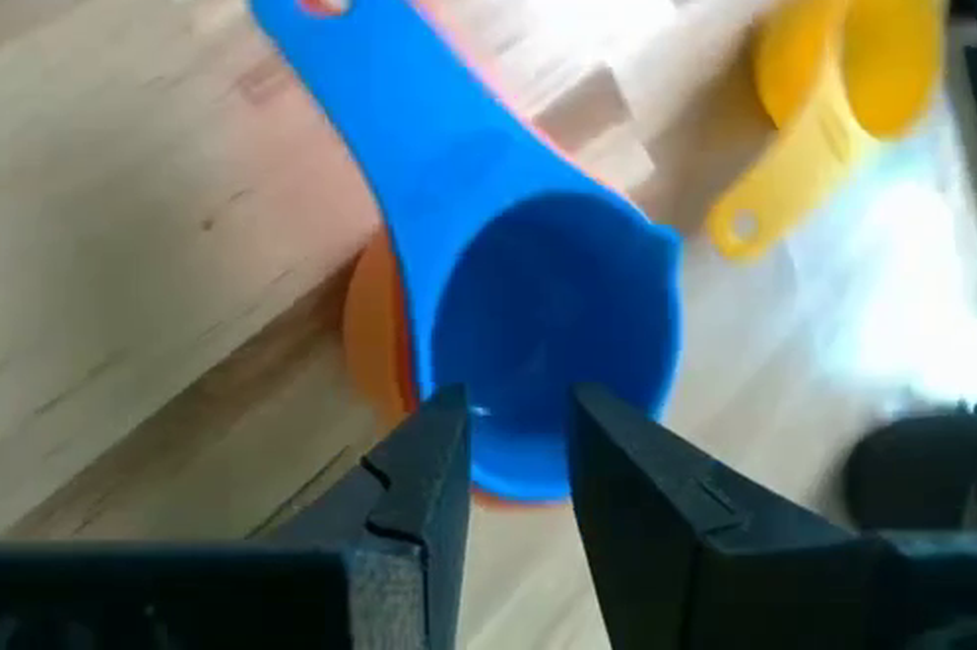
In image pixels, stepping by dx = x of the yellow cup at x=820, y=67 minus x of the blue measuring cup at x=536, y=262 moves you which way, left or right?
right
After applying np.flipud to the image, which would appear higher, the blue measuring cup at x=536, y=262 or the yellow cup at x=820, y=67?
the blue measuring cup
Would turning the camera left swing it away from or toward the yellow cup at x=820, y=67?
away from
